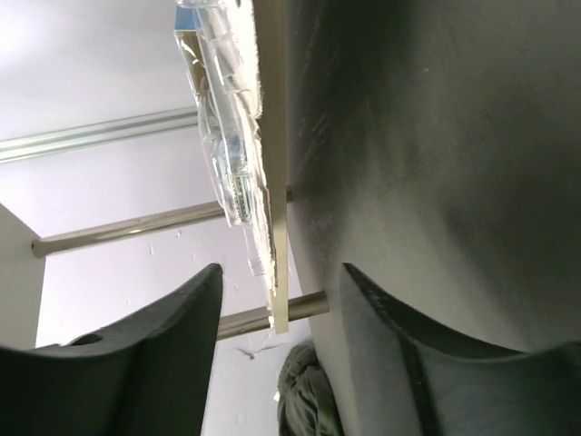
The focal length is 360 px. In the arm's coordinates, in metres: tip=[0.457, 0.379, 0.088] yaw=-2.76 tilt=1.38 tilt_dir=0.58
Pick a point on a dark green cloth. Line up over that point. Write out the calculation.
Dark green cloth: at (307, 408)
Spot straight below the gripper: (422, 243)
Offset right in the image ≈ 0.050 m (measured parallel to the ground, though from here the point appears left of the landing spot)
Offset up in the image ≈ -0.433 m
Image right, in the arm's axes = (cos(yaw), sin(yaw)) = (cos(-2.76), sin(-2.76)) = (-0.928, -0.372)
Image up, in the arm's axes = (-sin(yaw), cos(yaw)) = (0.372, -0.928)
Move = offset right · image right + offset up · image up = 0.050 · (-0.928, -0.372) + (-0.433) · (0.372, -0.928) = (-0.207, 0.383) m
Target = tip + move = (0.457, 0.379) + (-0.207, 0.383) = (0.250, 0.762) m
Distance to move = √((-0.207)² + 0.383²) = 0.435 m
Lined up before the move (within 0.02 m)? 0.435 ≥ 0.02, so no
